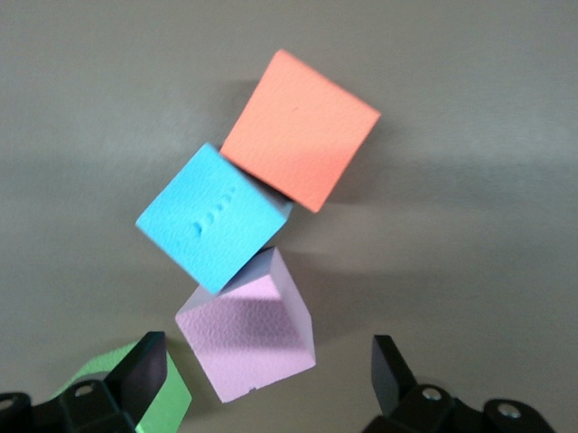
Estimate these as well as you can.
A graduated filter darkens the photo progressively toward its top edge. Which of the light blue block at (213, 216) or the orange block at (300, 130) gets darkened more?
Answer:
The orange block
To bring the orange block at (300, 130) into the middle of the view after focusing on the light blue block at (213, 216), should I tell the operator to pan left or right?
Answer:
Right
